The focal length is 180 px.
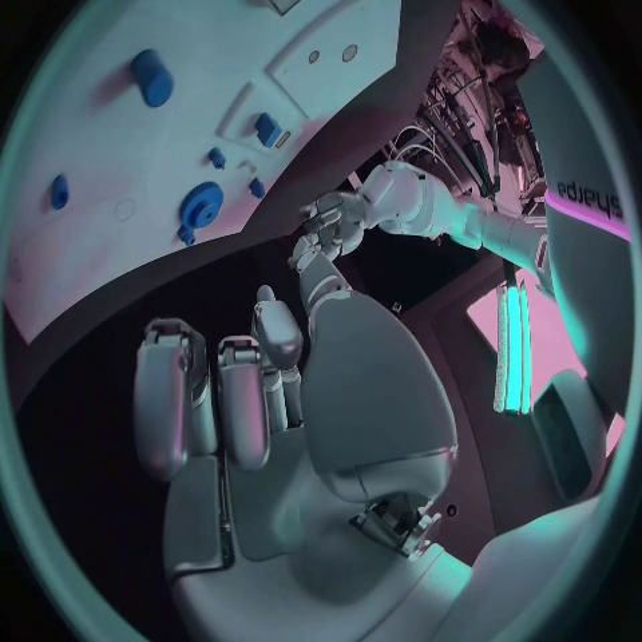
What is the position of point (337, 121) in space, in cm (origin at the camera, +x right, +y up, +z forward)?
(3.8, 27.8, 23.9)

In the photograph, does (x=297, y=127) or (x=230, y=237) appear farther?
(x=230, y=237)

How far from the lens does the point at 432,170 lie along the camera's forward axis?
101.0 centimetres

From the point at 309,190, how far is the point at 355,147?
0.523 feet

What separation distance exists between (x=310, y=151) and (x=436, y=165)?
133.3cm

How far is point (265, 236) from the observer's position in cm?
53.2

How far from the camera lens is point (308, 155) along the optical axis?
291 mm

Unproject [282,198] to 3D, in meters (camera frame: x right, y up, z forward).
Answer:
(-0.078, 0.234, 0.390)

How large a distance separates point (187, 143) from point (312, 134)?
19.9 cm

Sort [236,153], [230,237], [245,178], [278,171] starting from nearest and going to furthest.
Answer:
[236,153]
[245,178]
[278,171]
[230,237]

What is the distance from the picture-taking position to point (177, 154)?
0.349 ft

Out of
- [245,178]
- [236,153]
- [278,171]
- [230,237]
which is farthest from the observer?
[230,237]

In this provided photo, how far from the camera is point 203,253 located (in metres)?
0.31

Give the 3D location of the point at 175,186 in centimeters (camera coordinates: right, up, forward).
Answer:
(-14.5, 11.1, 13.4)

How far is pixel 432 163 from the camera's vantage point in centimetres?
98.9

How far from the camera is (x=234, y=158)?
0.17m

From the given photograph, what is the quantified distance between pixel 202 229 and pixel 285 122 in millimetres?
177

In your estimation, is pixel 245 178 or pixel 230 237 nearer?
pixel 245 178

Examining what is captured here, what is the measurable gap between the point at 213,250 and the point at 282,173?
0.637 feet

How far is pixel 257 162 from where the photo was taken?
210mm

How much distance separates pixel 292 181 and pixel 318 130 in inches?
4.84

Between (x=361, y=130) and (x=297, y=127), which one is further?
(x=361, y=130)

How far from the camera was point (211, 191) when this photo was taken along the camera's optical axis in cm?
17.5
